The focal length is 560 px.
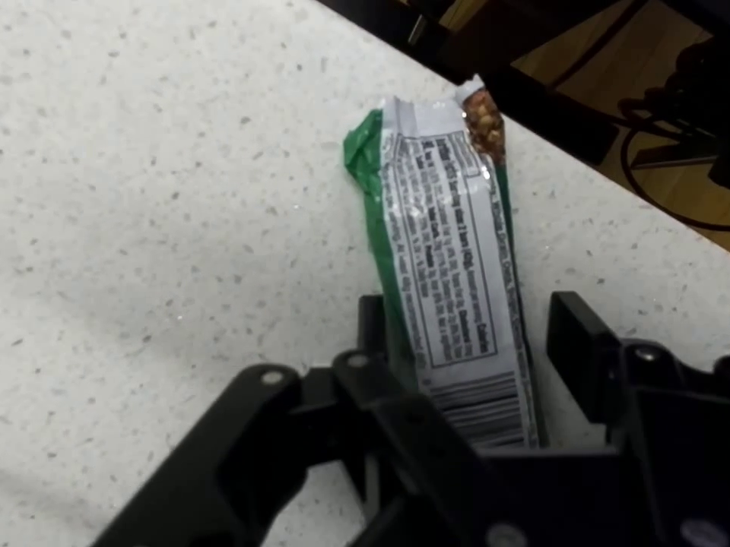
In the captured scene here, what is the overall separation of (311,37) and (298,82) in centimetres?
1.3

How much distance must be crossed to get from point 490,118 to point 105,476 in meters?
0.164

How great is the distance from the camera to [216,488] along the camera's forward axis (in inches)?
3.47

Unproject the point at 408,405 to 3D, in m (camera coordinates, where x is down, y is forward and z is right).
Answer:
(0.024, 0.102, 0.008)

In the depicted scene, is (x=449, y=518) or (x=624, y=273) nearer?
(x=449, y=518)

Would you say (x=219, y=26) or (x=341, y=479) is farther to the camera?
(x=341, y=479)

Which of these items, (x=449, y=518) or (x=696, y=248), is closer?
(x=449, y=518)

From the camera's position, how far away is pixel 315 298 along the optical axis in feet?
0.570

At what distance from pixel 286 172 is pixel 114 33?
60 millimetres

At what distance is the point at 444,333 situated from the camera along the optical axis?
0.155 m

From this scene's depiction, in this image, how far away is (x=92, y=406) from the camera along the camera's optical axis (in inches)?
6.93

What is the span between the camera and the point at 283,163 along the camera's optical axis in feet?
0.542

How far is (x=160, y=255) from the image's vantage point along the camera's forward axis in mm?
168

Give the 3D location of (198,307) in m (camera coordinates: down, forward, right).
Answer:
(0.010, 0.172, -0.051)

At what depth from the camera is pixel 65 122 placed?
6.29 inches

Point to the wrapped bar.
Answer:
(455, 251)

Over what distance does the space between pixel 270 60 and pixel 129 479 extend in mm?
139

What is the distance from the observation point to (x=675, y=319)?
0.183 metres
